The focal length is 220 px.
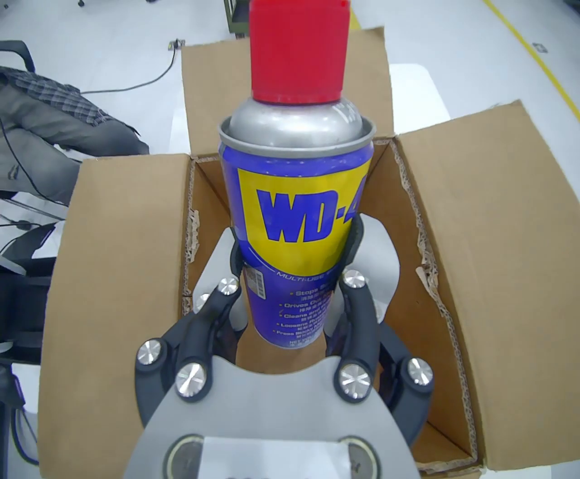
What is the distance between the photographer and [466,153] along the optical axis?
0.20 metres

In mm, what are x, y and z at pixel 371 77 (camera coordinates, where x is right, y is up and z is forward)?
(99, 168, 226)

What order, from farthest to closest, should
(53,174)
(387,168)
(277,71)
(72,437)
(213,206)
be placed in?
(53,174) → (213,206) → (387,168) → (72,437) → (277,71)

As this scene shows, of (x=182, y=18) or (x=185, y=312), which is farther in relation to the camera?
(x=182, y=18)

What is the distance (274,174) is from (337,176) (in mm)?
22

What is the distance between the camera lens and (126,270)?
0.637 feet

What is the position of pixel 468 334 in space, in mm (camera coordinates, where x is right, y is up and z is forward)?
(150, -83, 161)

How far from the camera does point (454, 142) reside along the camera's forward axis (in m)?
0.20

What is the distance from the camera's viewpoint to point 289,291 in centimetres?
11.2

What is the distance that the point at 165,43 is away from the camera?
4.882 ft

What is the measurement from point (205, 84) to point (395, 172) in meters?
0.23

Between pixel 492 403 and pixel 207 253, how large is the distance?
0.958 ft

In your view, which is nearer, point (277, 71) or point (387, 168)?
point (277, 71)

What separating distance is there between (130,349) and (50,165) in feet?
2.42

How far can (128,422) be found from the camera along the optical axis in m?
0.16

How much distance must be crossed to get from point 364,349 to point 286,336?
0.08 metres

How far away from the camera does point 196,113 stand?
239 mm

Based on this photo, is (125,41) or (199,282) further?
(125,41)

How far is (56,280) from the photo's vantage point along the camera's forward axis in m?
0.19

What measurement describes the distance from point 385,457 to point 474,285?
0.18 metres

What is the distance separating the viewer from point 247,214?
0.293 feet

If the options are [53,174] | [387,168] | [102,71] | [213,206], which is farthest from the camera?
[102,71]

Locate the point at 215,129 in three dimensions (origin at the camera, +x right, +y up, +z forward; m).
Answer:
(-0.075, 0.115, 0.241)
